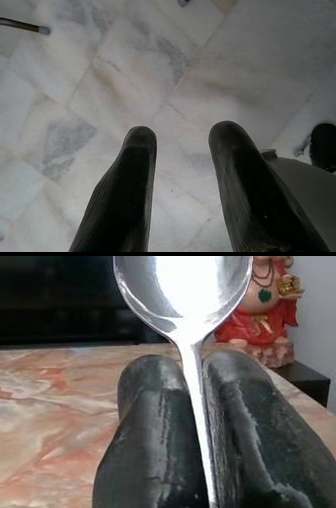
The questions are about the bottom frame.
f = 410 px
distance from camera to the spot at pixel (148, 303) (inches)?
4.7 inches.

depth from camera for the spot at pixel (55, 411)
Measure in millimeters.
534 millimeters.

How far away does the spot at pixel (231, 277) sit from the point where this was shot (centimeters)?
11.7 centimeters.

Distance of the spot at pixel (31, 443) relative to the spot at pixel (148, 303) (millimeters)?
365 millimeters.

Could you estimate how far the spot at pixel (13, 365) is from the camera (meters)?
0.766 meters.

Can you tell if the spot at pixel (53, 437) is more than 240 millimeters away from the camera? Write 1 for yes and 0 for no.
1

